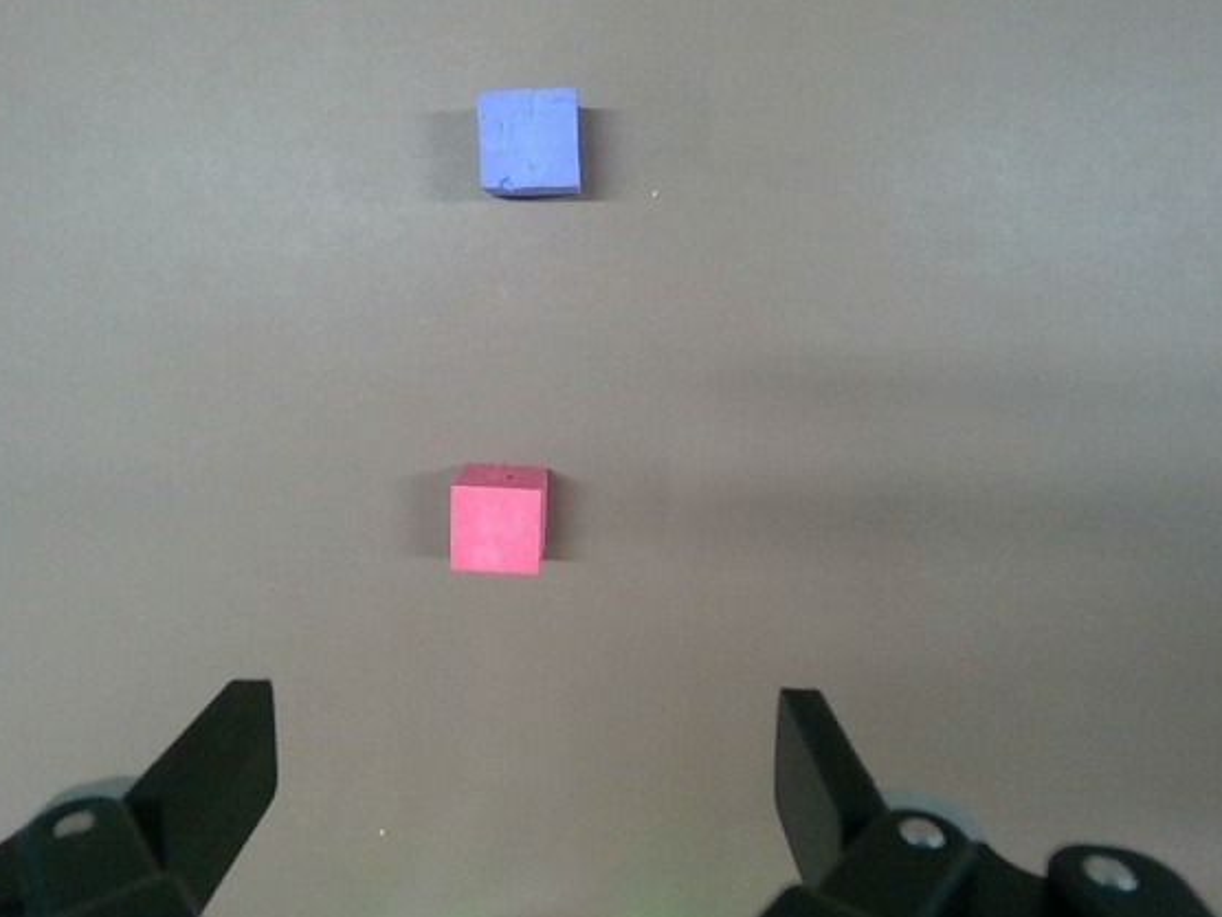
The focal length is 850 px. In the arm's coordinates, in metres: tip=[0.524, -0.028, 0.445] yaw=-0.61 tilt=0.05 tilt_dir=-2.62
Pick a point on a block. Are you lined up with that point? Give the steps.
Block: pixel (526, 128)
Where the gripper would land: (579, 418)
Gap right in the image ~ -0.027 m
Gap up in the image ~ 0.189 m
Image right, in the arm's axes = (cos(yaw), sin(yaw)) = (cos(-0.61), sin(-0.61)) = (0.820, -0.573)
Image up, in the arm's axes = (-sin(yaw), cos(yaw)) = (0.573, 0.820)
Move = gap right * image right + gap up * image up = -0.027 * (0.820, -0.573) + 0.189 * (0.573, 0.820) = (0.086, 0.170) m
New position = tip + move = (0.524, -0.028) + (0.086, 0.170) = (0.610, 0.142) m
Distance to move = sqrt(0.086**2 + 0.170**2) = 0.191 m
Lined up (within 0.02 m)? 0.191 >= 0.02, so no
